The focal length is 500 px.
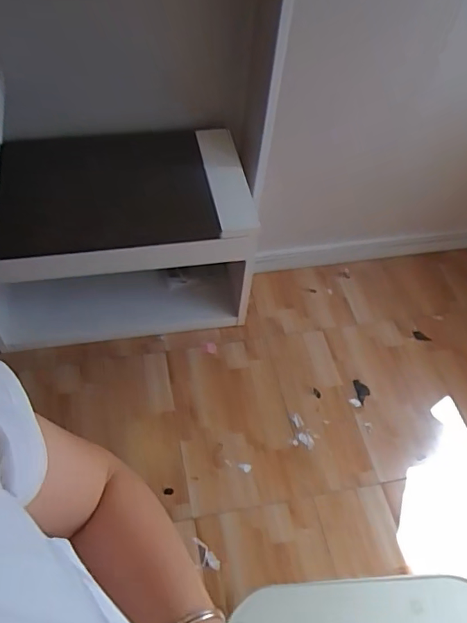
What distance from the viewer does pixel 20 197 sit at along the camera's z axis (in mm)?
1500

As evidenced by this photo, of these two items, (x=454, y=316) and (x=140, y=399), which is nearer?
(x=140, y=399)

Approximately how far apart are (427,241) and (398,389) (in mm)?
626

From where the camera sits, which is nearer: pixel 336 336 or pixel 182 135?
pixel 182 135

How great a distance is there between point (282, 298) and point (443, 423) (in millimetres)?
682

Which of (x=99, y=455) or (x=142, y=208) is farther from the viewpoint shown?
(x=142, y=208)

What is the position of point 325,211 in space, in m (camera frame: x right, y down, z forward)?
(0.342, -0.370, 1.899)

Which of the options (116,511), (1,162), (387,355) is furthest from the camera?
(387,355)

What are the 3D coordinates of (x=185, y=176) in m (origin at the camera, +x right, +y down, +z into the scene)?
(-0.143, -0.400, 1.500)

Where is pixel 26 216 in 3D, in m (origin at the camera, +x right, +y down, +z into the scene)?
(-0.630, -0.288, 1.504)

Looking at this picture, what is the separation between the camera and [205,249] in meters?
1.425

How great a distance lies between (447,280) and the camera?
1896mm

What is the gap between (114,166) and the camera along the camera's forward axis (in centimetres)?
151.4

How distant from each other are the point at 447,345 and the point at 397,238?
17.97 inches

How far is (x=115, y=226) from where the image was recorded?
60.49 inches

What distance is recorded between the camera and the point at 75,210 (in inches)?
60.21

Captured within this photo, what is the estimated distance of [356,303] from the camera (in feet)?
6.026

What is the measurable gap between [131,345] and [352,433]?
0.775 metres

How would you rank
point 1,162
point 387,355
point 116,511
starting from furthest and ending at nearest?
point 387,355 → point 1,162 → point 116,511

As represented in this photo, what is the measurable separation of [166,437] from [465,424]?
968mm

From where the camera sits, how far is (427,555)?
1353mm

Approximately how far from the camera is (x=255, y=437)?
151.8 centimetres

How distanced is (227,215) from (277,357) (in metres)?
0.499
